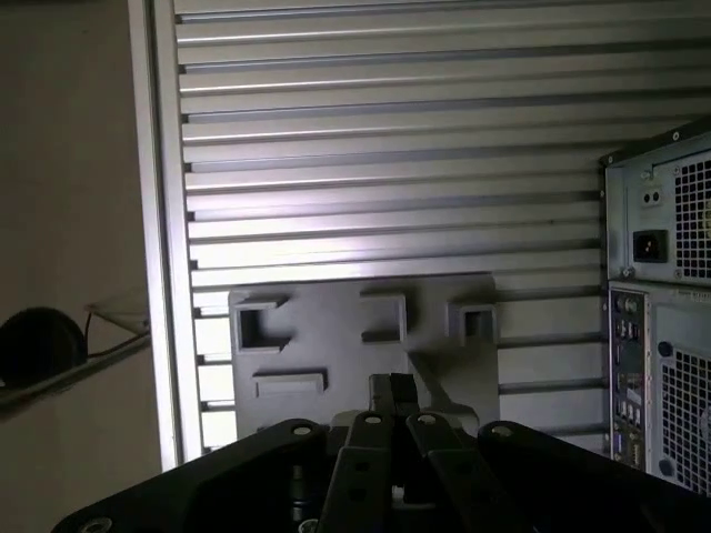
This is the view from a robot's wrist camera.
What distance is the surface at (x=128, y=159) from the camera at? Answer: Looks like 1125 millimeters.
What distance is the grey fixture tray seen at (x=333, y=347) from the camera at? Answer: Looks like 356 millimeters.
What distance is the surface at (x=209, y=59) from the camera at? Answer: Looks like 353 millimeters.
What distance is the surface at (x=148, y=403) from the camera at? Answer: Looks like 1138 millimeters.
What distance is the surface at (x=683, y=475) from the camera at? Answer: Looks like 279 millimeters.
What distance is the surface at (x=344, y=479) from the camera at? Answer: Looks like 85 millimeters.
